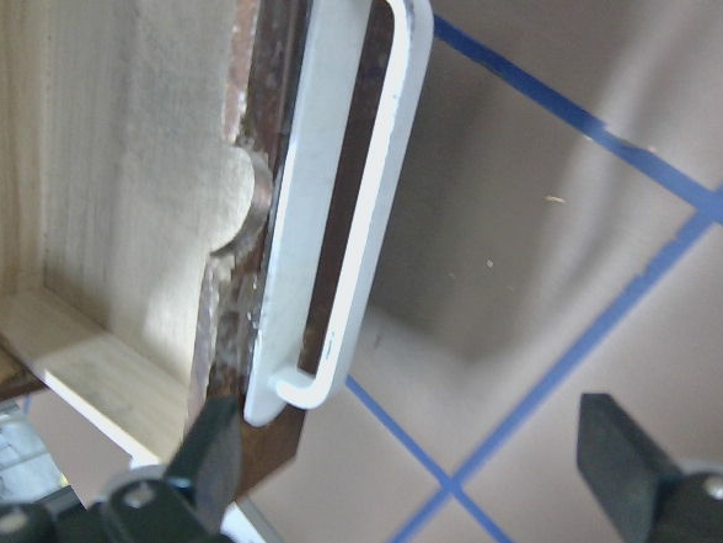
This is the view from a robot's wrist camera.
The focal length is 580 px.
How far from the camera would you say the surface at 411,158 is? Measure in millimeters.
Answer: The depth is 350 millimetres.
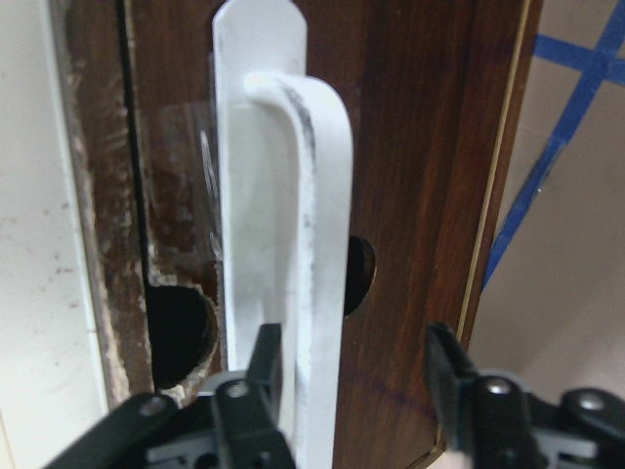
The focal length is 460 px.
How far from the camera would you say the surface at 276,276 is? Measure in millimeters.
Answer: The depth is 150 millimetres.
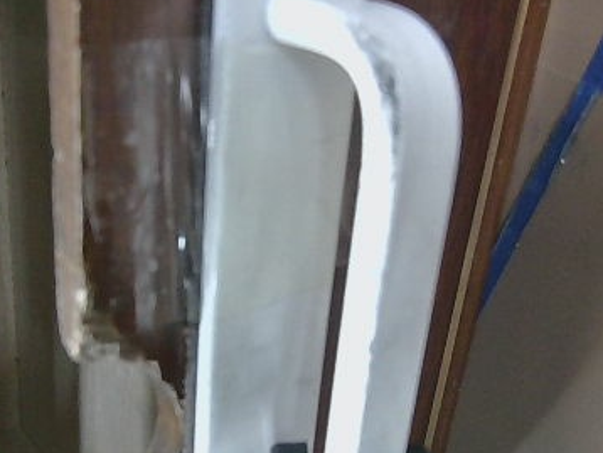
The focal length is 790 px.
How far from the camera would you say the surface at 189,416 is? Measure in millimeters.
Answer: The depth is 139 millimetres.
